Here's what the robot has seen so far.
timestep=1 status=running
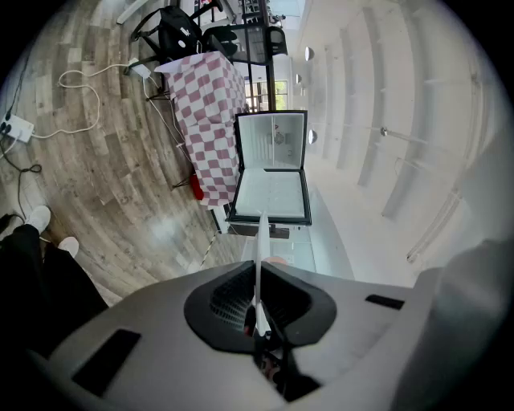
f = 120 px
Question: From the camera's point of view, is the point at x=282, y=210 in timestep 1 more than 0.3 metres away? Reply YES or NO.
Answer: YES

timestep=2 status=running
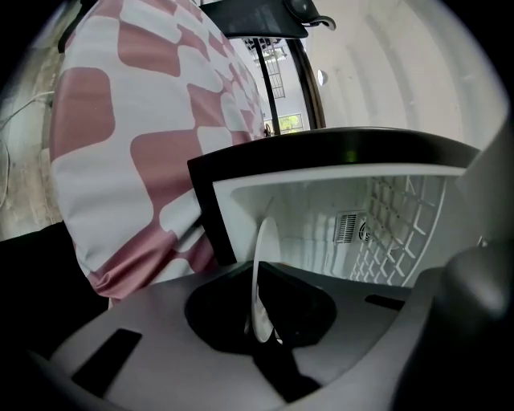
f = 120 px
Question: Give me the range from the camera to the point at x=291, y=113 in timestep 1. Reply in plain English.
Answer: The point at x=291, y=113 in timestep 1 sits about 0.627 metres away.

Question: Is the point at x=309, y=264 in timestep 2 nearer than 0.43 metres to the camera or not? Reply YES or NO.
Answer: YES

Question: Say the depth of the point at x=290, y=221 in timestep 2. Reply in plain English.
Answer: I'd say 0.310 metres.

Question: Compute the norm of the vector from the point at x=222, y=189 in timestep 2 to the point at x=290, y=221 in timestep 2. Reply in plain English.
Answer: Around 0.256 metres, point to point.

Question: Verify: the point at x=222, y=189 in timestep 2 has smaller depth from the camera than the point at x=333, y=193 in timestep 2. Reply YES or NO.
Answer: YES

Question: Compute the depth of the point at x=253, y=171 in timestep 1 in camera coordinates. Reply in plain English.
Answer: It's 0.817 metres away.

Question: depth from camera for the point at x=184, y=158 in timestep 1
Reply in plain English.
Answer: The point at x=184, y=158 in timestep 1 sits about 1.236 metres away.

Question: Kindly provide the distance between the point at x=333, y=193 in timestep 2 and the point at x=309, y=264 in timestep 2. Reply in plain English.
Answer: The distance is about 0.235 metres.

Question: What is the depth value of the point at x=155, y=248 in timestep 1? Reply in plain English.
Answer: It's 0.892 metres away.

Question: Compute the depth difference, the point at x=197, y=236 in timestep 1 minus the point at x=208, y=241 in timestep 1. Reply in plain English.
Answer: Approximately -0.273 metres.

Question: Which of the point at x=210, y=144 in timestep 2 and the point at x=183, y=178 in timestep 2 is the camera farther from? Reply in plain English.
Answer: The point at x=210, y=144 in timestep 2 is farther.

